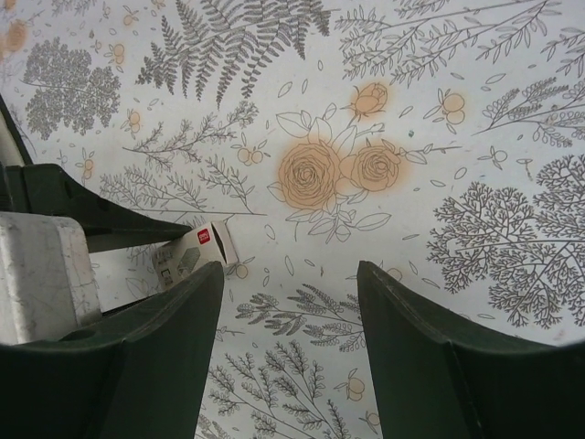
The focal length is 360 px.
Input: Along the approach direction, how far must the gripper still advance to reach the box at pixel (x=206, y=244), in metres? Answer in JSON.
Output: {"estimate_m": 0.05}
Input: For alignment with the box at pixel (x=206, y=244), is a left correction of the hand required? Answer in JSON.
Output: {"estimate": true}
